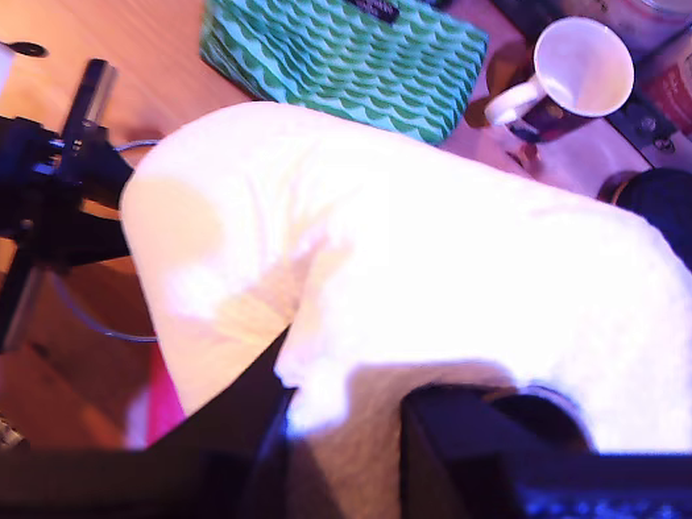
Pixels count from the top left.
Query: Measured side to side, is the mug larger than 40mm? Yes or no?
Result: Yes
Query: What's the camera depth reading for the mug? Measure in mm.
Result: 462
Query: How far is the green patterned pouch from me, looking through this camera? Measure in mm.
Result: 500
